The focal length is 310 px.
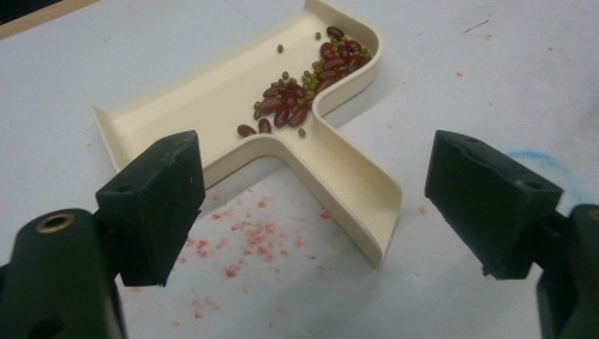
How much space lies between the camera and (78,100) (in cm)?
22.7

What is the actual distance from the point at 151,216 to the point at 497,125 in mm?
175

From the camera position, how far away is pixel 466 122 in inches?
6.67

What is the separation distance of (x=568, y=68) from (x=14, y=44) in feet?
1.45

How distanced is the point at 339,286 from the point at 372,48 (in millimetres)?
149

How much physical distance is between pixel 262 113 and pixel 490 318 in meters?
0.15

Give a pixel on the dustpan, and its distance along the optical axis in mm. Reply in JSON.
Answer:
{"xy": [212, 106], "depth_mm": 205}

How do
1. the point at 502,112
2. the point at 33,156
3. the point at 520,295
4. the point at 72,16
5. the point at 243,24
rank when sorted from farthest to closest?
the point at 72,16 > the point at 243,24 > the point at 33,156 > the point at 502,112 > the point at 520,295

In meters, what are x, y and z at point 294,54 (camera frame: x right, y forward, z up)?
(-0.004, 0.223, 0.084)

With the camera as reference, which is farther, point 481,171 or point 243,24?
point 243,24

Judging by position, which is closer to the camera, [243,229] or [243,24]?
[243,229]

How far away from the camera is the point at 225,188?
6.57 inches

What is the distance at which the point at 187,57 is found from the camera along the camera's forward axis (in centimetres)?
24.0

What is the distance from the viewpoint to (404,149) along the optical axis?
165 mm

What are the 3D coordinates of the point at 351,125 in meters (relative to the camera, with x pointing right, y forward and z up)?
(0.030, 0.180, 0.026)

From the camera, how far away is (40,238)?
6.4 centimetres

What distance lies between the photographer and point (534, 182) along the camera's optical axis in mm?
68

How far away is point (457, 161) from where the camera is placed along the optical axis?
86 mm
